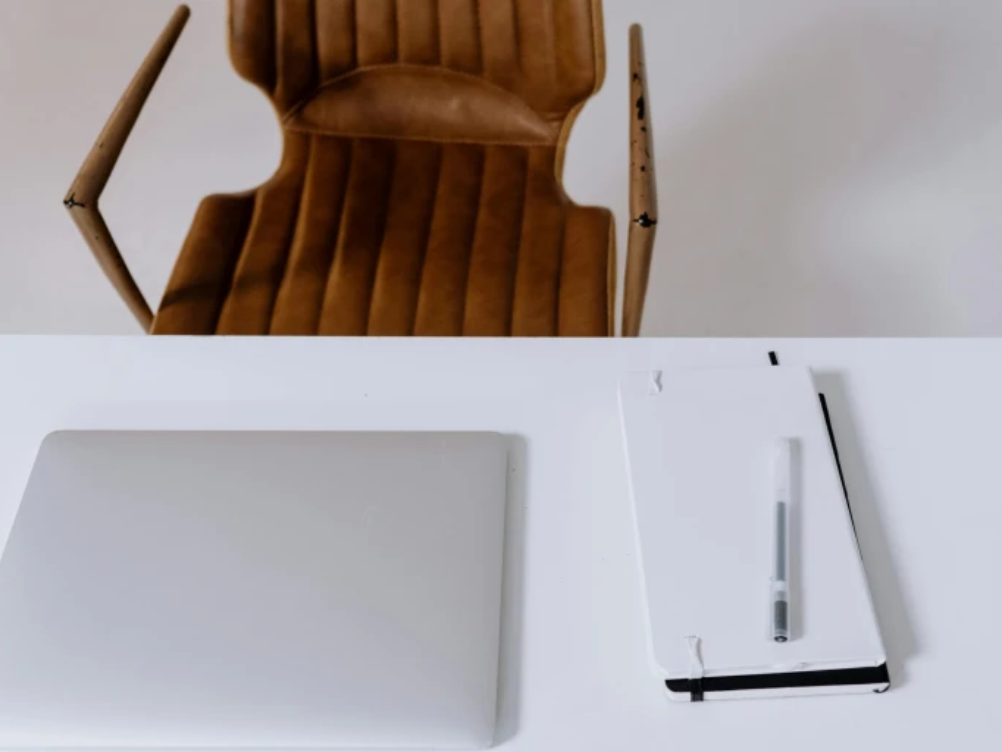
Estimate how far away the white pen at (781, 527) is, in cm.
69.4
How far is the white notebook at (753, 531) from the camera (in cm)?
70.5
